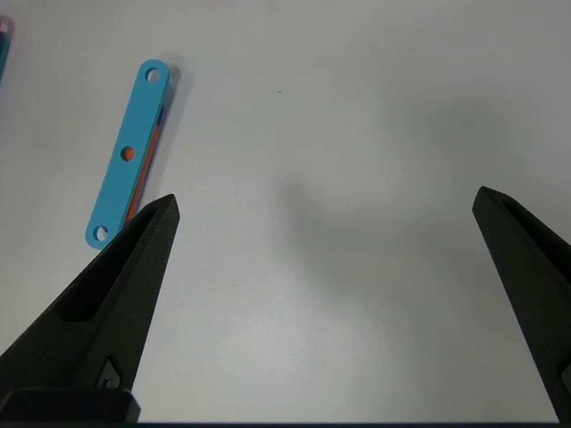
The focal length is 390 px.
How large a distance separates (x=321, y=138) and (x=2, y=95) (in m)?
0.219

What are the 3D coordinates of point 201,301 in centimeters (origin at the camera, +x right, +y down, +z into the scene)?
(-4.9, 5.1, 22.8)

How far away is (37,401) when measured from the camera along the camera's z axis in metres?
0.061

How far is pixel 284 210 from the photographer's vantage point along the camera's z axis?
226 mm

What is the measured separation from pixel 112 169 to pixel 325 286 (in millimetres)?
143

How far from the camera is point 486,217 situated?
0.113 metres

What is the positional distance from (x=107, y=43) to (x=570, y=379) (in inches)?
11.44

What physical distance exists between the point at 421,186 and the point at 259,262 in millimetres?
101

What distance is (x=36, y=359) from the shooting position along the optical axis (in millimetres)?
70

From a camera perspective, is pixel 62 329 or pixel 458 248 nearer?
pixel 62 329

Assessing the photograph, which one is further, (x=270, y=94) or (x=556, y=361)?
(x=270, y=94)

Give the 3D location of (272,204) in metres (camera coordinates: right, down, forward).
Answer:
(-0.007, -0.005, 0.227)

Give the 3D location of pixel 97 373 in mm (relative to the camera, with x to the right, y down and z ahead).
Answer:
(-36, 31, 75)

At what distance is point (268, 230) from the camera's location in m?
0.226

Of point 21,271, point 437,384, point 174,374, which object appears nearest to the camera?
point 437,384

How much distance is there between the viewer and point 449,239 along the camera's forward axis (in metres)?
0.209

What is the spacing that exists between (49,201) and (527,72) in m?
0.299

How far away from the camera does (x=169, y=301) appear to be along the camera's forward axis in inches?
9.10

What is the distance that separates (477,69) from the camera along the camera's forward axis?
0.710ft

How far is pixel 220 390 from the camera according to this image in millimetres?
220

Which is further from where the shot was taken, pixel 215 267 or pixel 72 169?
pixel 72 169

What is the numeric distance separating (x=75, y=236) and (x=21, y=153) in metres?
0.070

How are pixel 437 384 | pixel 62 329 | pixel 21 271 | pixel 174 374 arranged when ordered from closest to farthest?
pixel 62 329
pixel 437 384
pixel 174 374
pixel 21 271
